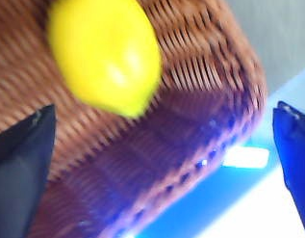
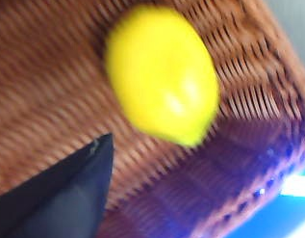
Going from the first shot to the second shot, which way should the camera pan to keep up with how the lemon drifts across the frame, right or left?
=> right
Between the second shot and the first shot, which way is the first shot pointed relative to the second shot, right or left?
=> right
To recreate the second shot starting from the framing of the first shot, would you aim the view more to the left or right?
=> left
